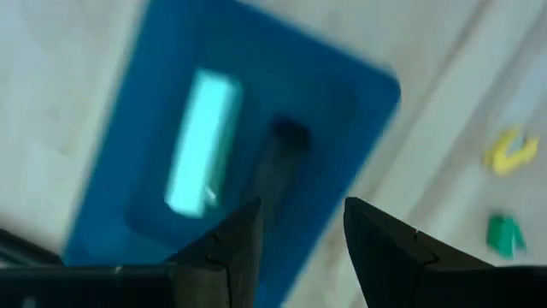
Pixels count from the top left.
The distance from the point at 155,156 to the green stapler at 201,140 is 88 millimeters.
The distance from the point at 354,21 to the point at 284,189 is 156 millimeters.
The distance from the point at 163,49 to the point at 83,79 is 107 millimeters.
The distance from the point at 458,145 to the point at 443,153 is 15 millimeters.
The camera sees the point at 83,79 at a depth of 266 millimeters.
